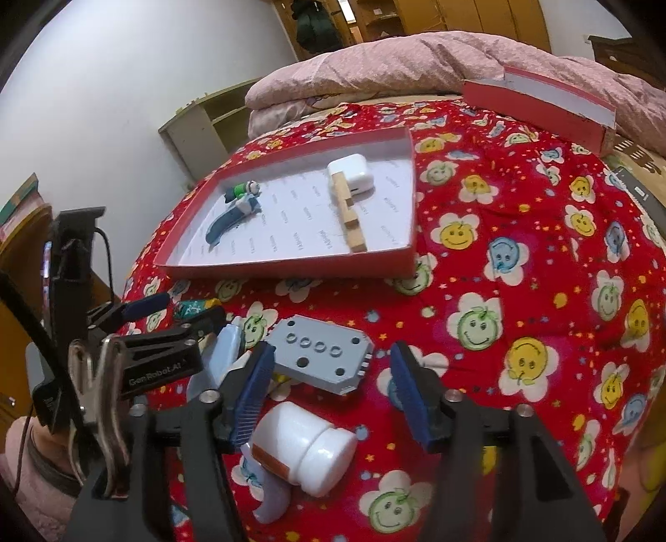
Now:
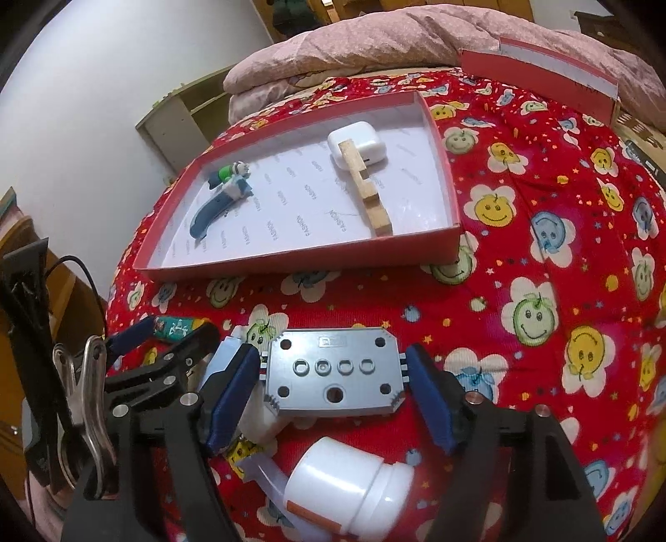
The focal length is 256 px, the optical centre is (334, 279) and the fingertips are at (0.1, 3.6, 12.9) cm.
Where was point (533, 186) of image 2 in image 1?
[496, 214]
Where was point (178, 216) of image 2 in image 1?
[196, 223]
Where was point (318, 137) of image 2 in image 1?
[320, 165]
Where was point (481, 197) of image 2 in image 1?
[448, 224]
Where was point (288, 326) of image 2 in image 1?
[277, 320]
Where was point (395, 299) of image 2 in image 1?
[361, 304]
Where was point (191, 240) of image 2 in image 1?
[206, 245]
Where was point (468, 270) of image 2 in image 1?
[424, 284]
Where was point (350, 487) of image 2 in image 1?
[299, 440]
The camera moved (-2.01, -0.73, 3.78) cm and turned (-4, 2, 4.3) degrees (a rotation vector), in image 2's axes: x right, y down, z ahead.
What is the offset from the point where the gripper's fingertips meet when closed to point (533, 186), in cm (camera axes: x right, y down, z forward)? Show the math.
In image 1: (496, 214)
Lens distortion: too large to triangulate
Depth ≈ 12.7 cm
Right of the camera ≈ 13.6 cm
Down from the camera ≈ -6.4 cm
From the fingertips = (right, down, depth) − fingertips = (13.6, -6.4, 12.7) − (0.1, 3.6, 12.9) = (13.5, -10.0, -0.2) cm
Between the fingers? no
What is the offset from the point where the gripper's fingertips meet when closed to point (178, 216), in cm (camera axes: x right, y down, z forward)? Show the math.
In image 1: (196, 223)
Lens distortion: too large to triangulate
Depth ≈ 25.8 cm
Right of the camera ≈ -18.5 cm
Down from the camera ≈ -7.5 cm
From the fingertips = (right, down, depth) − fingertips = (-18.5, -7.5, 25.8) − (0.1, 3.6, 12.9) = (-18.6, -11.1, 12.9) cm
Between the fingers? no
